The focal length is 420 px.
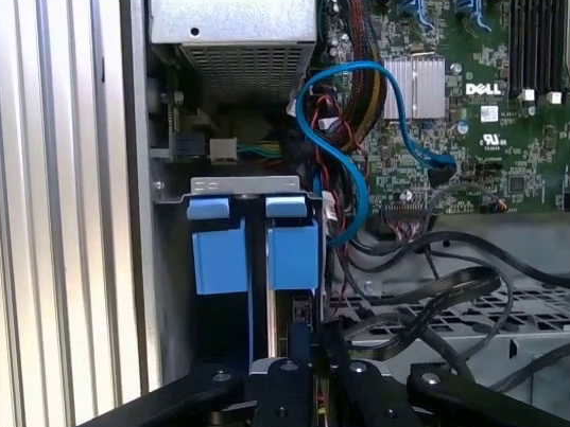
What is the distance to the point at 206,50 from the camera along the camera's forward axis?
164 millimetres

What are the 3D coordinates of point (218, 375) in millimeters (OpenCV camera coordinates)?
(-16, 40, 103)

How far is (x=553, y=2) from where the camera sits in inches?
12.03

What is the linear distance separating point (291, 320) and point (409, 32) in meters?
0.231

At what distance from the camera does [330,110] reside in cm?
26.8

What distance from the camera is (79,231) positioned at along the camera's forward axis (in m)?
0.310

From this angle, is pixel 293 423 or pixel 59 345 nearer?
pixel 293 423

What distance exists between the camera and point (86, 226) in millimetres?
310

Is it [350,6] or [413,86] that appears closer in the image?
[350,6]

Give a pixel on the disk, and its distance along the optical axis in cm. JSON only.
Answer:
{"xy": [293, 253], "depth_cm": 17.4}

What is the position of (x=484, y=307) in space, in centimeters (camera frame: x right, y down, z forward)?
(13.8, 6.5, 29.1)

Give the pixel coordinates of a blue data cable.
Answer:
(352, 170)

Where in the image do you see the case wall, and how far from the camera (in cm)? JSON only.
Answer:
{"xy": [147, 227], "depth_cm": 15.8}

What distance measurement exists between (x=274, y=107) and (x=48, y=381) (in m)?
0.270

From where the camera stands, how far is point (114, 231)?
312 millimetres

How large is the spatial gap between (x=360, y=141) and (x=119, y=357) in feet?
0.791

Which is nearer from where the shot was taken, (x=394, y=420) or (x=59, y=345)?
(x=394, y=420)

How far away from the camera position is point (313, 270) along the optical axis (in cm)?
17.6

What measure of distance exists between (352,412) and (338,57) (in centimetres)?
24.5

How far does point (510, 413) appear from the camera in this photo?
8.5cm
